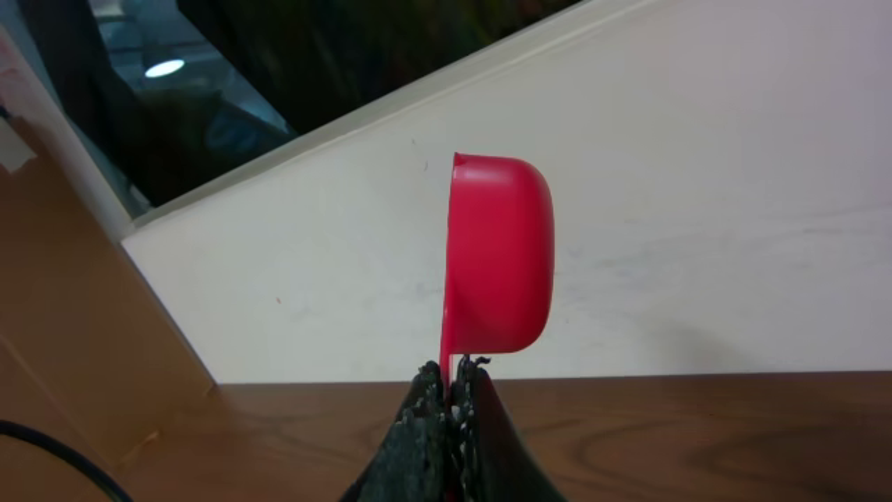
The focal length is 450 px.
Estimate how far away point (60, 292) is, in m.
0.794
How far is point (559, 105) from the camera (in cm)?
40.8
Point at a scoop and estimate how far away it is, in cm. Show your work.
Pixel: (499, 241)
Edge pixels: (494, 353), (505, 158)
Size in the image = √((505 − 494)² + (353 − 158)²) = 195 px
True size ≈ 4.4 cm
Distance = focal length × true size ÷ size in the image = 450 × 4.4 ÷ 195 = 10.2 cm
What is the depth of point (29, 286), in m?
0.762
